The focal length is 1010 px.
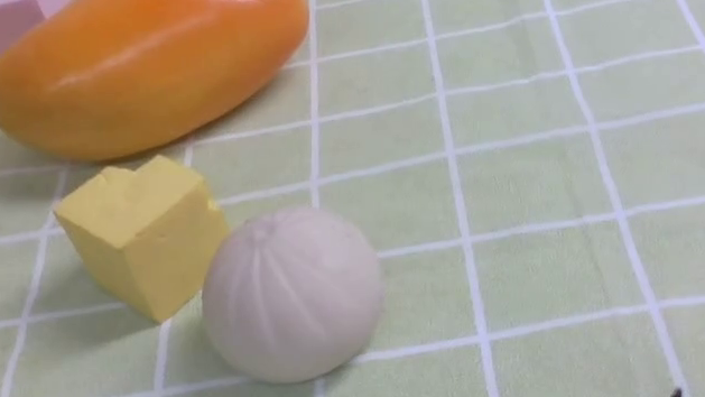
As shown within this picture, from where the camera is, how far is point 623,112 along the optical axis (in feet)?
1.143

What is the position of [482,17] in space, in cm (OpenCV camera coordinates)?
(5.3, -7.3, 41.3)

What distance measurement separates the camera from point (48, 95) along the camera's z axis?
1.194 ft

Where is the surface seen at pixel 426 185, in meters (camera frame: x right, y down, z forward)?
(0.025, -0.004, 0.342)

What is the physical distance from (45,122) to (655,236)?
214 millimetres

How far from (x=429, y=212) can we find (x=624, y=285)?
7.0cm

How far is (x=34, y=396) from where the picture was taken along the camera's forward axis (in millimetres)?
309

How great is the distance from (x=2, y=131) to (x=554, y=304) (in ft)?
0.805

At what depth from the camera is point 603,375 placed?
0.270 meters

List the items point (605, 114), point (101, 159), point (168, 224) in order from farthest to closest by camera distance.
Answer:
point (101, 159)
point (605, 114)
point (168, 224)

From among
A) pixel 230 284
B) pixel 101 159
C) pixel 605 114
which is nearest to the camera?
pixel 230 284

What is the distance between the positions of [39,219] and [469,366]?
0.177 metres

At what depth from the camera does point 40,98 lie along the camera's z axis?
1.198ft

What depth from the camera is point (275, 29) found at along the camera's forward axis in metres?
0.379

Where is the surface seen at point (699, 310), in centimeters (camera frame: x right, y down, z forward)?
(9.7, 3.1, 27.9)

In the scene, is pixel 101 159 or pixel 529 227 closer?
pixel 529 227

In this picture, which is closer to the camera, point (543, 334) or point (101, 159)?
point (543, 334)

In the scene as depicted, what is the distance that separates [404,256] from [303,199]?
1.94 inches

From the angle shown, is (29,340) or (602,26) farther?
(602,26)

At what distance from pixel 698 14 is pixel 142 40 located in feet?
0.673

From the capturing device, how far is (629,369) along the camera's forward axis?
0.884ft

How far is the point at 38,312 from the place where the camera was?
0.336 meters

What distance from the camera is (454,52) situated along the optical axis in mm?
399
